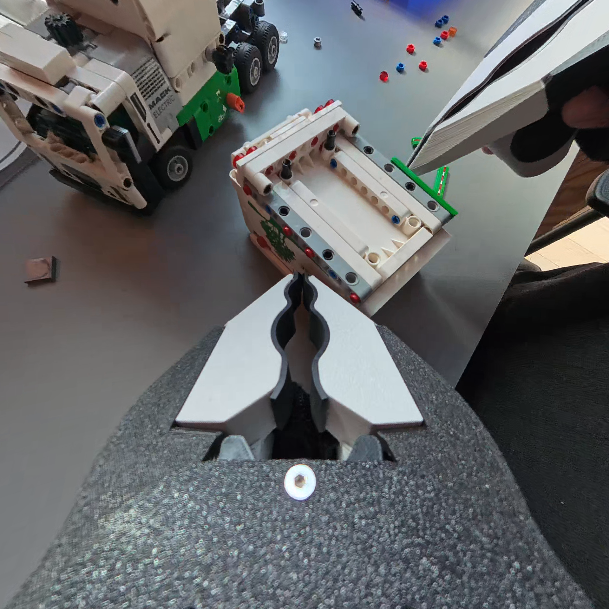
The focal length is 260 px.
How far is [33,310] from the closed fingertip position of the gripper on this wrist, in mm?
170

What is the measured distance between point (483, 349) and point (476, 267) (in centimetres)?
6.2

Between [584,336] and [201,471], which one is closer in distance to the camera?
[201,471]

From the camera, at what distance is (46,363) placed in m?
0.151

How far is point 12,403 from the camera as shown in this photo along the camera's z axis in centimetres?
14.4

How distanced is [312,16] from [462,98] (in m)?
0.245

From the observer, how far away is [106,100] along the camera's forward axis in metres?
0.120

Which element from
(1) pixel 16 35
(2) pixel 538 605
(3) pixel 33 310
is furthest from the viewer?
(3) pixel 33 310

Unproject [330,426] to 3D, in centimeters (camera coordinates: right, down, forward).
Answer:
(0.7, 3.5, 7.4)

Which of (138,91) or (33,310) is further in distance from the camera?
(33,310)

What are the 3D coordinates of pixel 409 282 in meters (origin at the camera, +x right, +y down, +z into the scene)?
(0.077, -0.016, 0.186)

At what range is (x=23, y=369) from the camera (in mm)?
149

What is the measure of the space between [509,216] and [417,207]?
133 mm

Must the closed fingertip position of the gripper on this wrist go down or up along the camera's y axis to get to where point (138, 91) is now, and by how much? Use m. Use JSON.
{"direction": "up", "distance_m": 0.094}

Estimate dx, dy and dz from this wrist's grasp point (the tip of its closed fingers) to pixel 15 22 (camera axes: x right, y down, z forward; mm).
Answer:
(-248, -228, 67)

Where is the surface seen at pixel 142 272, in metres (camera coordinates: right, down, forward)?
(-0.109, -0.021, 0.172)

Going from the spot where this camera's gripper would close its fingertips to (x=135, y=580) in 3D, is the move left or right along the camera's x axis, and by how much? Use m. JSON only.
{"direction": "left", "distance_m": 0.026}

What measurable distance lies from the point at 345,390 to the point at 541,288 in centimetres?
20.8

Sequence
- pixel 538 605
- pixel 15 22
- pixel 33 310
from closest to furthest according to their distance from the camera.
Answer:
pixel 538 605, pixel 33 310, pixel 15 22

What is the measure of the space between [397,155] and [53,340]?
0.933ft

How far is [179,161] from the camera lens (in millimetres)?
179

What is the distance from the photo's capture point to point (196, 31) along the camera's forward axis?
14.7cm

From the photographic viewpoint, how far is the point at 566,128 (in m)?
0.125

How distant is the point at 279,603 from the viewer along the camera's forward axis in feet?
0.121

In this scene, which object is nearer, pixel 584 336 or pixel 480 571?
pixel 480 571

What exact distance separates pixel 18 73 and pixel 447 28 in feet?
1.258

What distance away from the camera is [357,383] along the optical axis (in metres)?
0.074
